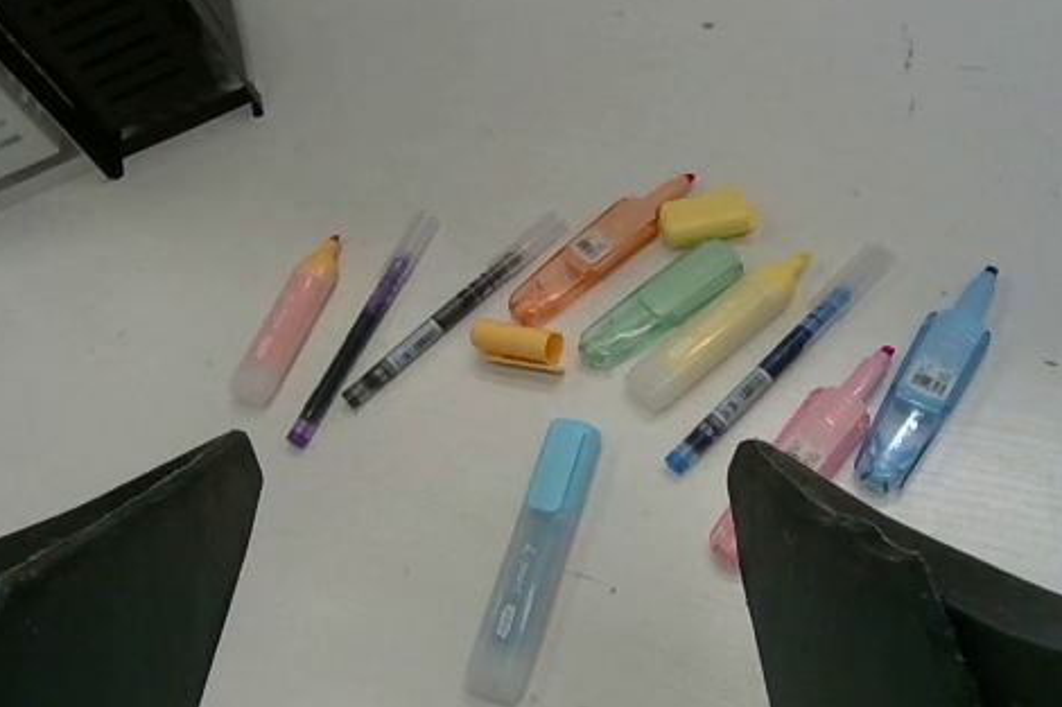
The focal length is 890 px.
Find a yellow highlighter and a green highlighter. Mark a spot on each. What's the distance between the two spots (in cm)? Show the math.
Yellow highlighter: at (762, 294), depth ~ 39.4 cm
Green highlighter: at (706, 267), depth ~ 40.9 cm
Difference across the image ~ 2.6 cm
Depth difference = 40.9 - 39.4 = 1.5 cm
Distance = sqrt(difference across the image**2 + depth difference**2) = sqrt(2.6**2 + 1.5**2) = 3.0 cm
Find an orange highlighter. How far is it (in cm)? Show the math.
Position in the image: (627, 227)
Edges: (518, 319), (689, 174)
Size in the image = sqrt((689 - 518)**2 + (319 - 174)**2) = 224 px
Physical size ~ 11.4 cm
Distance from the camera = focal length * physical size / size in the image = 890 * 11.4 / 224 = 45.3 cm
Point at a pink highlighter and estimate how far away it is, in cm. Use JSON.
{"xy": [828, 425], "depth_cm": 35.6}
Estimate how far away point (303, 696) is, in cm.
36.5
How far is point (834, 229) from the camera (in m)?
0.416
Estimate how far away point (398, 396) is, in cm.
42.8
